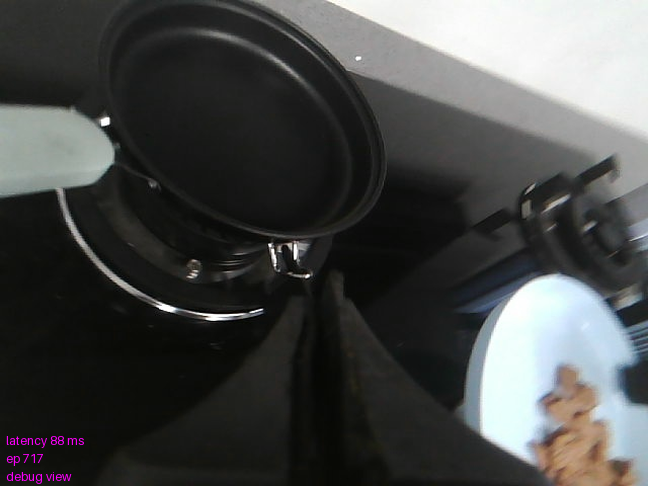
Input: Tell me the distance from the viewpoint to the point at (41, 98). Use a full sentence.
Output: In this image, the depth of the point at (41, 98) is roughly 0.302 meters.
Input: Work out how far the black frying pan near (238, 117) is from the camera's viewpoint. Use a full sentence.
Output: From the viewpoint of this photo, the black frying pan near (238, 117) is 0.302 meters away.
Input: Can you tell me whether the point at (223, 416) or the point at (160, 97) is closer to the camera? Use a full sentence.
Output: From the camera's viewpoint, the closer of the point at (223, 416) and the point at (160, 97) is the point at (223, 416).
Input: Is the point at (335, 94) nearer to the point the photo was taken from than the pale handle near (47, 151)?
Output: No.
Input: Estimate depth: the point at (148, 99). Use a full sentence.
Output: The distance between the lens and the point at (148, 99) is 0.269 meters.
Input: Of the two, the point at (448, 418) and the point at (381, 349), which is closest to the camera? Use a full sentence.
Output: When the point at (448, 418) and the point at (381, 349) are compared by distance to the camera, the closer is the point at (448, 418).
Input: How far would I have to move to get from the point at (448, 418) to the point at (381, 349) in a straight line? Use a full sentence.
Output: A straight line from the point at (448, 418) to the point at (381, 349) would be 0.024 meters long.
